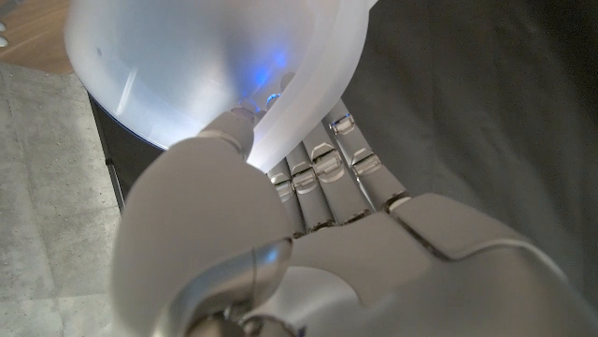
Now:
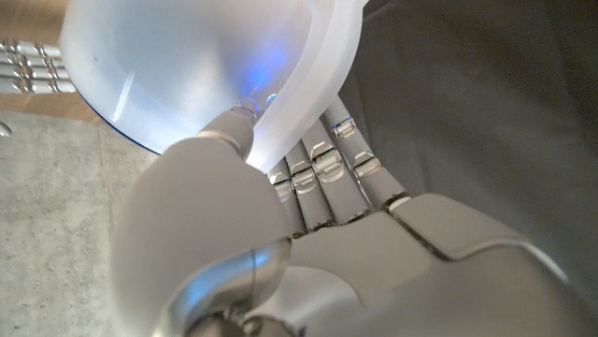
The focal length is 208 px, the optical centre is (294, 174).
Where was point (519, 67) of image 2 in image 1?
[408, 86]
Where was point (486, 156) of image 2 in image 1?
[381, 147]
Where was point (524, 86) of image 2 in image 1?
[409, 100]
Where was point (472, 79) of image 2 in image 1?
[380, 87]
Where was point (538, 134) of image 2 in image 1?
[412, 136]
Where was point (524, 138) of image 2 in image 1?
[404, 137]
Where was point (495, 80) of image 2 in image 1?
[394, 92]
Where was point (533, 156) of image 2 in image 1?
[407, 151]
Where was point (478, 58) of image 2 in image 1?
[386, 72]
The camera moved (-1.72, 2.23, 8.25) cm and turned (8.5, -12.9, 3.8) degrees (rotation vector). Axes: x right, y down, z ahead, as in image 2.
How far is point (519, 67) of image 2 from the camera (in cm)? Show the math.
Match in image 1: (408, 86)
Lens distortion: small, but non-square pixels can throw off triangulation
Estimated depth ≈ 32.4 cm
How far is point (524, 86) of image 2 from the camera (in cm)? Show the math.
Match in image 1: (409, 100)
Lens distortion: small, but non-square pixels can throw off triangulation
Estimated depth ≈ 32.2 cm
